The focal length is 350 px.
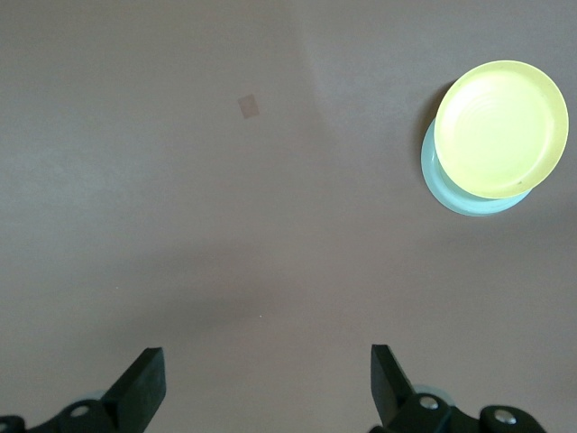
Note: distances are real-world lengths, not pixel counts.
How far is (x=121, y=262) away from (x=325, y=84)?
1.326 feet

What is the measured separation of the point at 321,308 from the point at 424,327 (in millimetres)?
166

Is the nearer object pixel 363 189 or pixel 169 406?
pixel 363 189

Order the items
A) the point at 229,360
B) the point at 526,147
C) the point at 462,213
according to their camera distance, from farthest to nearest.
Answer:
1. the point at 229,360
2. the point at 462,213
3. the point at 526,147

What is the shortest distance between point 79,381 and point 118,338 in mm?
101

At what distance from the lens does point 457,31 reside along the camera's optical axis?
486 millimetres

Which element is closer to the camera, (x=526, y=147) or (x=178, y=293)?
(x=526, y=147)

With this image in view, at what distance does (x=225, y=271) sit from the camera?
53.5 centimetres

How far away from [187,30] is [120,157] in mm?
205

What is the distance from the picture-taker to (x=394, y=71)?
19.43 inches

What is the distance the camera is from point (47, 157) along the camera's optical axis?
0.510m

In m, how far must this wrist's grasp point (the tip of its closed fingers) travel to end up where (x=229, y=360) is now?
0.433

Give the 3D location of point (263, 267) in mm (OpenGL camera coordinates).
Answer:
(-42, -72, -534)

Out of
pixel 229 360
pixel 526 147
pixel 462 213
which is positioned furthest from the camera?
pixel 229 360

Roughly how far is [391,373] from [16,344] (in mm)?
654

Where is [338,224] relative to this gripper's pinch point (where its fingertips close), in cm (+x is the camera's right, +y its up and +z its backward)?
(8.1, 5.7, -36.1)

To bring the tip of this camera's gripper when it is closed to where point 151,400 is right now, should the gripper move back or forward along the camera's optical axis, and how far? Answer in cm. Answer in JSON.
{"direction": "back", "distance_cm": 2.8}

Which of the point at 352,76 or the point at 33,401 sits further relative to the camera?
the point at 33,401

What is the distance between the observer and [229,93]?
0.497m

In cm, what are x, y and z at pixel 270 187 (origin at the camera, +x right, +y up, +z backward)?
(-3.1, 4.9, -51.6)

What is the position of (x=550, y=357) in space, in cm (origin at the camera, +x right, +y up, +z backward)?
(41.7, -22.1, -55.8)

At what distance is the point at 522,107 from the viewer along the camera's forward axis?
45.7 cm

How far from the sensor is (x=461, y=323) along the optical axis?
54.9cm

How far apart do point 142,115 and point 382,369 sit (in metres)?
0.493

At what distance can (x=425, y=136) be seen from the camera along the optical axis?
1.657 feet

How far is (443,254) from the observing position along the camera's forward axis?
20.98 inches

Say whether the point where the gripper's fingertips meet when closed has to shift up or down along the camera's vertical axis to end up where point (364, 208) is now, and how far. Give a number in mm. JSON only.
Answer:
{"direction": "up", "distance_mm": 80}
